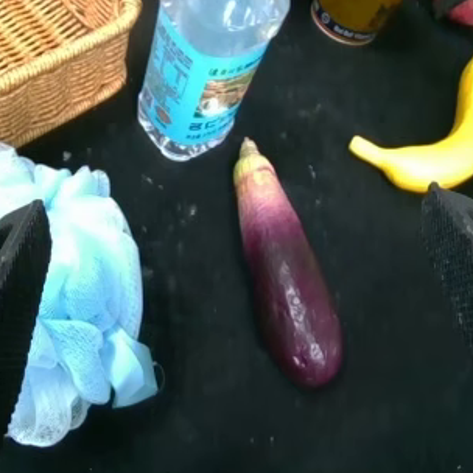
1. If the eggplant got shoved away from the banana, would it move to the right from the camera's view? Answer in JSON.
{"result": "no"}
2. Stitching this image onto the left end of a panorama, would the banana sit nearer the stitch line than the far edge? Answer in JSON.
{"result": "yes"}
